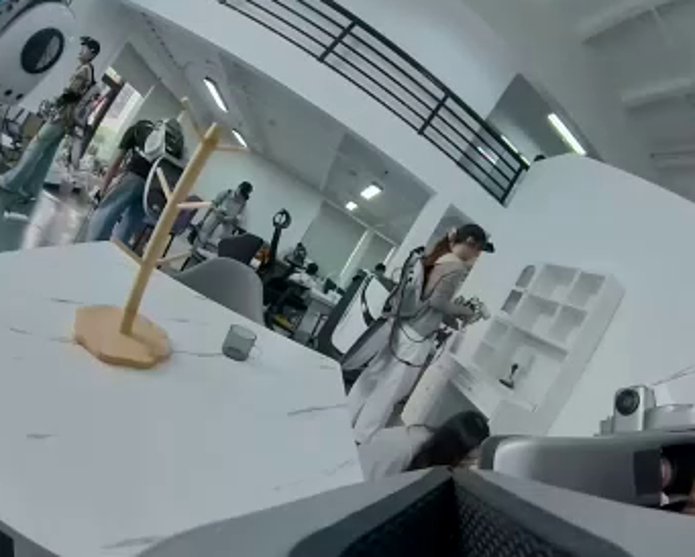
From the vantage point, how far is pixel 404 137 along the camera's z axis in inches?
145.17

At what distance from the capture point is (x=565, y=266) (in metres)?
2.122

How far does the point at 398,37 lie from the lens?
3.443m

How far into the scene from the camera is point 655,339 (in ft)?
4.249

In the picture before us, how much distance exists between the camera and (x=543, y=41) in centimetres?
313.9

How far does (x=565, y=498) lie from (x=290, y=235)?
5.243 metres

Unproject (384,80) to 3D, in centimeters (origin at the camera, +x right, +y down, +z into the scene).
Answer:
(32.3, -247.3, 360.2)

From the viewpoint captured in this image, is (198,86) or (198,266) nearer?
(198,266)

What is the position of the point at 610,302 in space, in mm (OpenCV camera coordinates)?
(1853, 133, 1666)

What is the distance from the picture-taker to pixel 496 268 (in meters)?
3.267

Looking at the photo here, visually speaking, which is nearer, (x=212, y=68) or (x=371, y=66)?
(x=371, y=66)

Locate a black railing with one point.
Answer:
(316, 25)

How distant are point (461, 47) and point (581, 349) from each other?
401.9cm

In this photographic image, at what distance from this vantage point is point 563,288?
79.61 inches

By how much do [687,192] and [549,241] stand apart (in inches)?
143.12

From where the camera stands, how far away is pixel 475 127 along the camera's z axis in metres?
3.761

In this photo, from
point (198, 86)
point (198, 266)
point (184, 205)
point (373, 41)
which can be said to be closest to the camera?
point (184, 205)

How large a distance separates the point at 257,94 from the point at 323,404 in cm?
449.4
